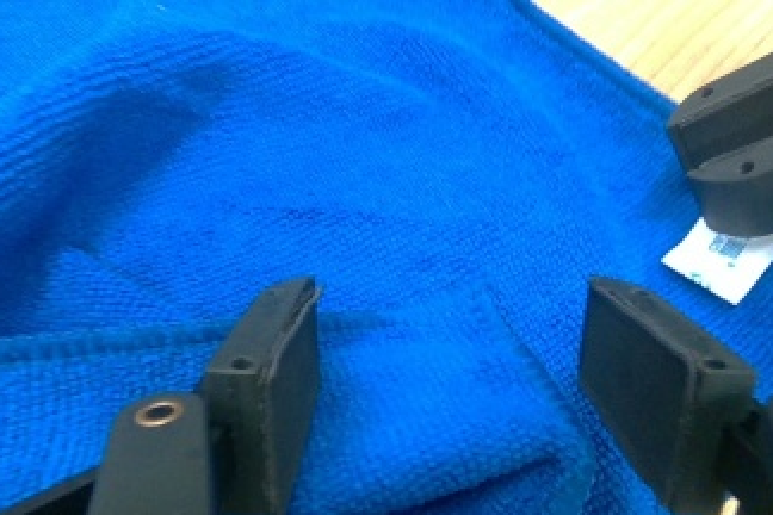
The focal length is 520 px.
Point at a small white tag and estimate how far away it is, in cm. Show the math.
Location: (721, 261)
Endpoints: (700, 223), (764, 271)
Apparent span = √((764 - 700)² + (271 - 223)²) = 80 px
Physical span ≈ 2.0 cm
Depth = focal length · physical span / apparent span = 520 · 2.0 / 80 = 13.0 cm
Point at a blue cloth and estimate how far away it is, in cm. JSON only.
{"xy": [170, 153], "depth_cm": 13.5}
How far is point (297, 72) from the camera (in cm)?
14.9
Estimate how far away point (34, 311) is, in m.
0.100
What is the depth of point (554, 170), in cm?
15.3
